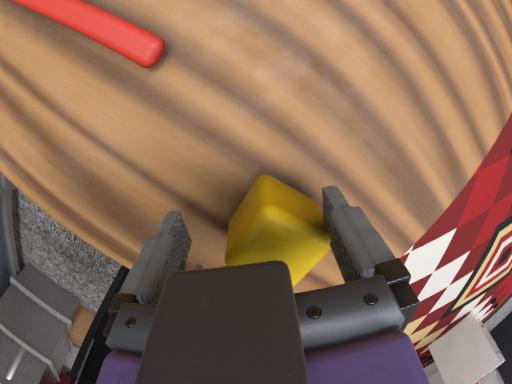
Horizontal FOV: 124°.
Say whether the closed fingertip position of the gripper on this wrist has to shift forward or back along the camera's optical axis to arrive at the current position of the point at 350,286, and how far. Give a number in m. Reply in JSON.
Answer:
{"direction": "back", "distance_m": 0.091}

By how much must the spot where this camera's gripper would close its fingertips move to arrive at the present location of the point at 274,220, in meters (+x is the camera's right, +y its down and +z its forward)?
(0.013, 0.000, -0.019)

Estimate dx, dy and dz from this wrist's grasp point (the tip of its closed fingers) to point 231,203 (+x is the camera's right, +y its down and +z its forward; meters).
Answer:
(-0.019, -0.007, 0.043)

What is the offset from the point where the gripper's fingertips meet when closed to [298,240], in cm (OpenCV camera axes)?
(2.9, 1.4, -1.3)

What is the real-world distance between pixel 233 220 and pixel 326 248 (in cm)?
7.7

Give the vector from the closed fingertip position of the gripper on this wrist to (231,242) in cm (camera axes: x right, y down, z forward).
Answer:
(-1.5, 1.9, 0.4)

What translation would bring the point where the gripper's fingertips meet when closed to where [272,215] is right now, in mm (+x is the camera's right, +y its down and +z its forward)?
(12, -3, -20)

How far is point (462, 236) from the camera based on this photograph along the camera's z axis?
122.3 centimetres

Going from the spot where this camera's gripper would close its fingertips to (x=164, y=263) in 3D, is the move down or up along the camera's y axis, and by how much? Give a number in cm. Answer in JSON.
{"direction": "down", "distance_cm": 2.0}

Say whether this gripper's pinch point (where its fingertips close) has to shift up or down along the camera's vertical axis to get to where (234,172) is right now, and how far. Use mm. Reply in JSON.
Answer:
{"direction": "up", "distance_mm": 32}

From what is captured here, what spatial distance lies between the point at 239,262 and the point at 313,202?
77 mm

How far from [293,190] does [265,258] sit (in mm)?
60

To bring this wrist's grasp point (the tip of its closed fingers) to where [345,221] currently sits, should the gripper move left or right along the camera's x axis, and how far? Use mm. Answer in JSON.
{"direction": "right", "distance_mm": 47}

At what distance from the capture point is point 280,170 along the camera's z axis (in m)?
0.19

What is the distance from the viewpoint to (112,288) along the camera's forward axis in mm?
701

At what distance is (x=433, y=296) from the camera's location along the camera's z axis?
5.022 ft

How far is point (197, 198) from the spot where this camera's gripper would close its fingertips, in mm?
64

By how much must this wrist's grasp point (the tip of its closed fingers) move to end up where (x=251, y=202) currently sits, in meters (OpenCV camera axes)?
(-0.001, -0.009, 0.007)

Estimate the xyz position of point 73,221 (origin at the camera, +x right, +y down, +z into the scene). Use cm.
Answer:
(-20.5, 3.3, 20.8)

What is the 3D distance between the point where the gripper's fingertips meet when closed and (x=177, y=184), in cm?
7.6
